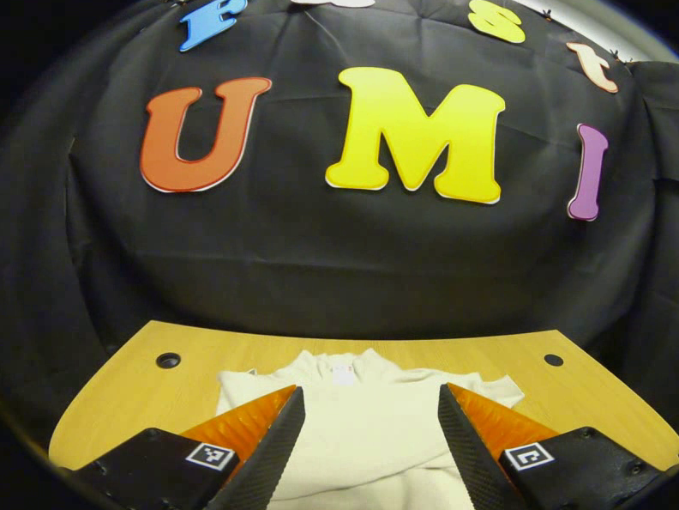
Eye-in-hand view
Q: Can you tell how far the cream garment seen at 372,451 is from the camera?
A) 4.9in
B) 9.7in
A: B
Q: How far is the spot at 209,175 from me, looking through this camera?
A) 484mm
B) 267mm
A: A
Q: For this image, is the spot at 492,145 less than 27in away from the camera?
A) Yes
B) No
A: A
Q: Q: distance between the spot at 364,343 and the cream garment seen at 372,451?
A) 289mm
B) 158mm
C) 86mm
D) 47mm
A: A
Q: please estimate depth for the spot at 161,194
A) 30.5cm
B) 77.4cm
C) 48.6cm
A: C
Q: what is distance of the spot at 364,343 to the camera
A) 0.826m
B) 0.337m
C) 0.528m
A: C
